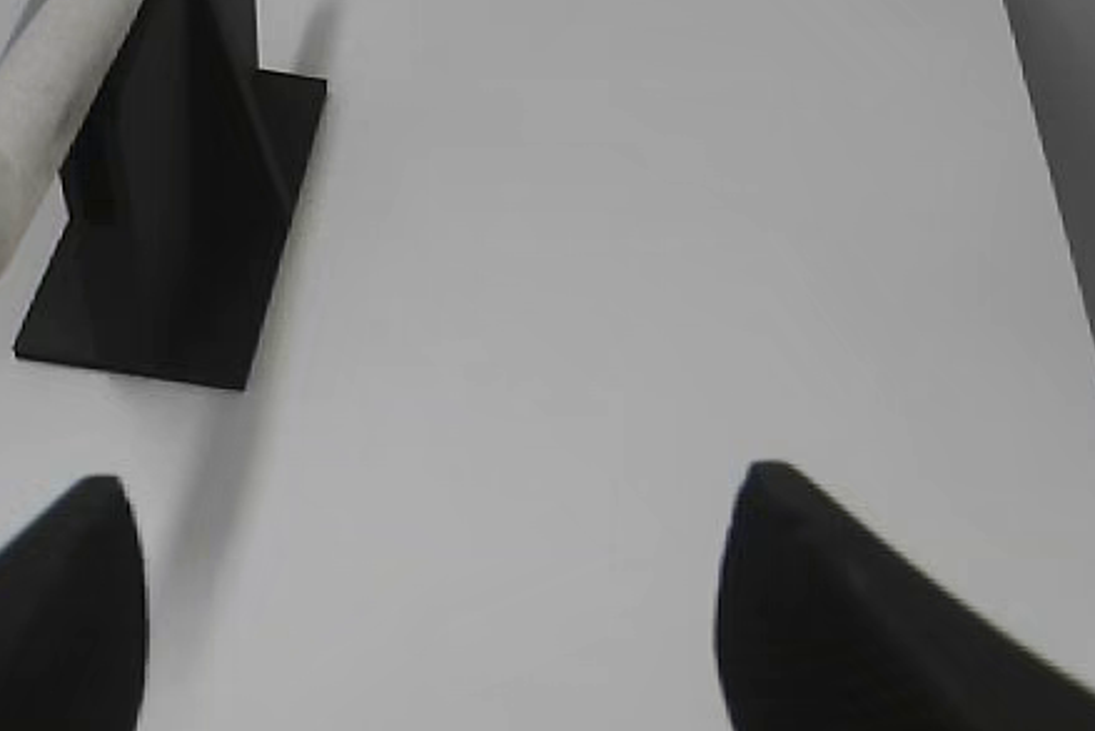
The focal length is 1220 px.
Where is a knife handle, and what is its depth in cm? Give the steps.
Position in the image: (8, 153)
Edges: (3, 62), (89, 108)
Size in pixels = √((89 − 3)² + (108 − 62)²) = 98 px
Actual size ≈ 2.2 cm
Depth = focal length × actual size ÷ size in pixels = 1220 × 2.2 ÷ 98 = 27.4 cm
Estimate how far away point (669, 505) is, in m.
0.398
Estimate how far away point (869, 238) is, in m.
0.480
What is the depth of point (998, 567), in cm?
39.6
